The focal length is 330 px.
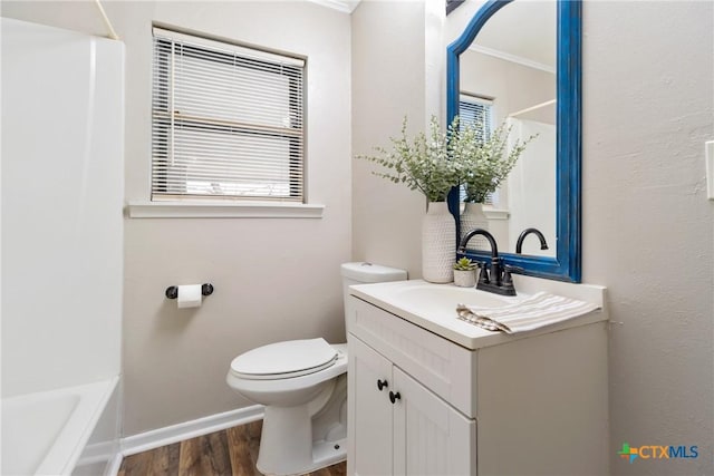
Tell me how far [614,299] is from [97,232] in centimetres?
189

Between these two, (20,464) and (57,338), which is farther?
(57,338)

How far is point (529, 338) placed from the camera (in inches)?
28.4

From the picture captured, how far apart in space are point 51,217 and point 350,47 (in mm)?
1755

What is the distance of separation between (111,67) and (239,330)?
4.45ft

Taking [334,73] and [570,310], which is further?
[334,73]

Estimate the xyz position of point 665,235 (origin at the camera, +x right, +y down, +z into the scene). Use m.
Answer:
(0.70, -0.01, 0.74)

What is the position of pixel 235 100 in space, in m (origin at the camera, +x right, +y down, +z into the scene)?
(-0.65, -0.73, 1.74)

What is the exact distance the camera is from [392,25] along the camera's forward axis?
1604 millimetres

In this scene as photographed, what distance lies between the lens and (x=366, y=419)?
1.05m

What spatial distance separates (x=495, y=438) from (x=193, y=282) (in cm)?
147

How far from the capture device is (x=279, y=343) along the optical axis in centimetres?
158

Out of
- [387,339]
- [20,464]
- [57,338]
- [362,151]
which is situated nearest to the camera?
[387,339]

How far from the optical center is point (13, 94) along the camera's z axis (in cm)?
130

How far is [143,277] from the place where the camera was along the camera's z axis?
1538mm

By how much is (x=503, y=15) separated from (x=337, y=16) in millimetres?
1163

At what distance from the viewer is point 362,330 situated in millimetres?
1083

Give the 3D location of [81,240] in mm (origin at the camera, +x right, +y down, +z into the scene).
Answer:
(-1172, 10, 1388)

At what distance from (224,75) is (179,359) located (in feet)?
4.84

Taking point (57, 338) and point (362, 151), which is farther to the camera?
point (362, 151)

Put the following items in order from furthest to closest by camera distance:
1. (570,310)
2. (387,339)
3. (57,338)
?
(57,338) → (387,339) → (570,310)

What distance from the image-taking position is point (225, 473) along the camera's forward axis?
1.37 meters

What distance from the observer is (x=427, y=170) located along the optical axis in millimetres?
1216
